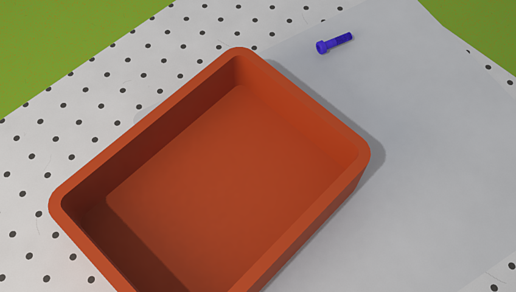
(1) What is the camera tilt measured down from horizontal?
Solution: 64°
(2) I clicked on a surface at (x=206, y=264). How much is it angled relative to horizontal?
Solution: 0°
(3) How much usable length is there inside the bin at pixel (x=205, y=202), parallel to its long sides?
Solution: 7.1 in
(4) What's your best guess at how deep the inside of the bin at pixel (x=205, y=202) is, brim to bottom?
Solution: 1.7 in
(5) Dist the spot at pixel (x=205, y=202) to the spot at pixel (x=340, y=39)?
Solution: 7.9 in
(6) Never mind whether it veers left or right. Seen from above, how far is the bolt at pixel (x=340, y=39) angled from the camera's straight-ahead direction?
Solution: 63°
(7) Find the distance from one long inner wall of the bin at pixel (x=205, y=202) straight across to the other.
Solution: 5.1 in
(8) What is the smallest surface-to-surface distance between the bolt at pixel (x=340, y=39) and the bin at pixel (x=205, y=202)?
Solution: 2.7 in
